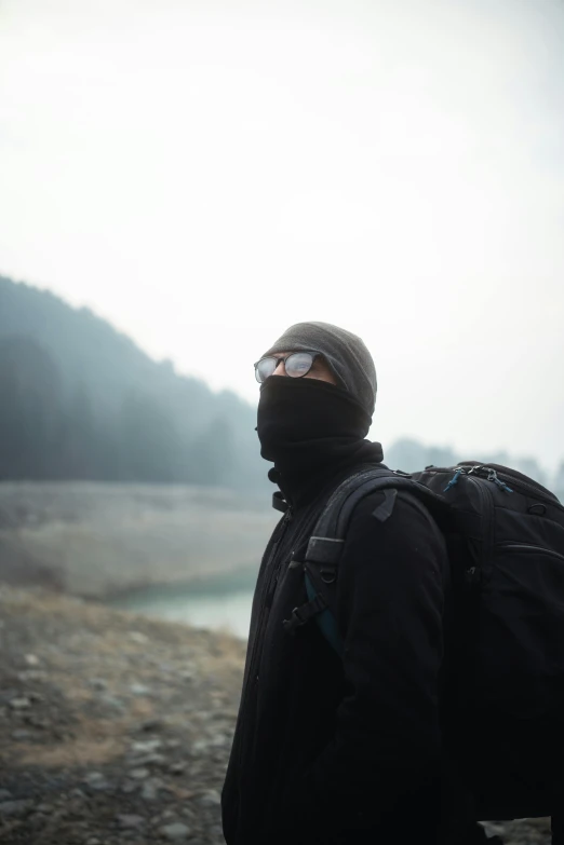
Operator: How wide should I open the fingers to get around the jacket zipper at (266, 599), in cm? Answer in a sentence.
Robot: My estimate is 1.4 centimetres.
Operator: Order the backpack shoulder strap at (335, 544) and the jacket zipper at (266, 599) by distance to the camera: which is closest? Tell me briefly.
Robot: Looks like the backpack shoulder strap.
